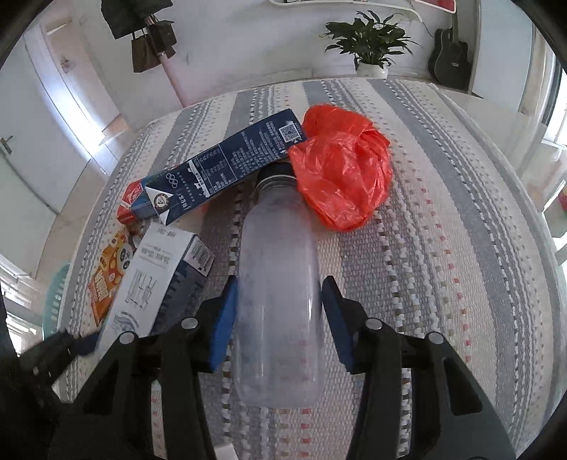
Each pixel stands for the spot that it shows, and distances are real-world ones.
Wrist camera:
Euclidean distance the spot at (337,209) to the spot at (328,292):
5.4 cm
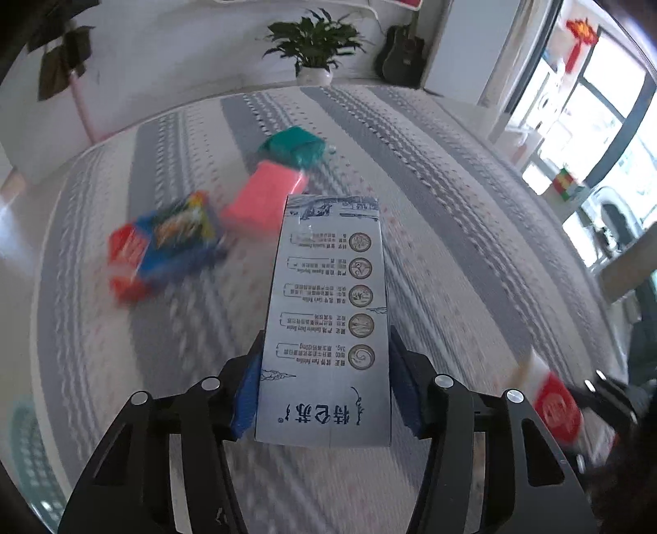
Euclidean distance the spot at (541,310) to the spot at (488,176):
18.0 cm
